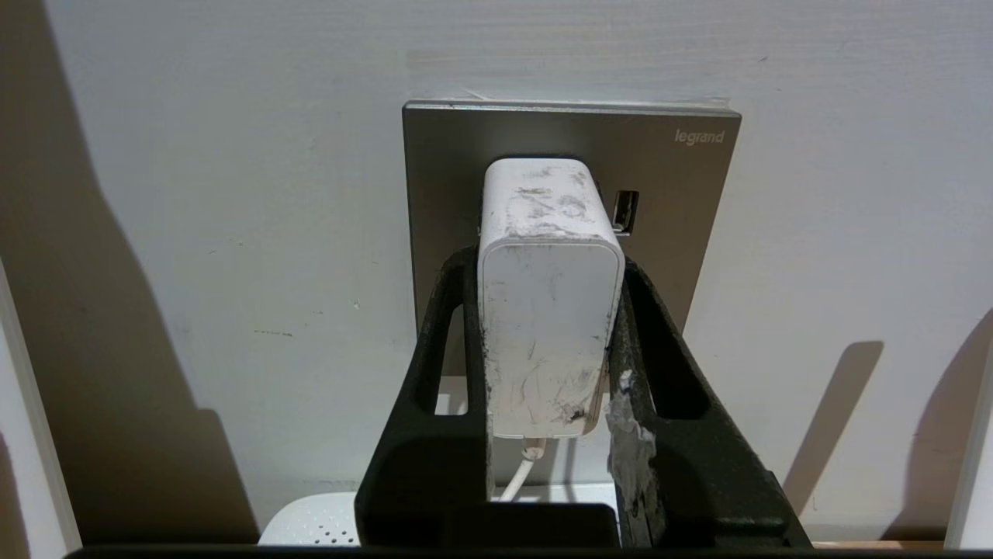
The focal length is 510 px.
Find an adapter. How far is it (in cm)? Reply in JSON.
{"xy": [550, 311], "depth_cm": 10.7}
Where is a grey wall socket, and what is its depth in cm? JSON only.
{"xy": [569, 147], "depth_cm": 13.3}
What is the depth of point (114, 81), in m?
0.130
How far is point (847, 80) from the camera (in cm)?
13.3
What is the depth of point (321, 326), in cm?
16.8
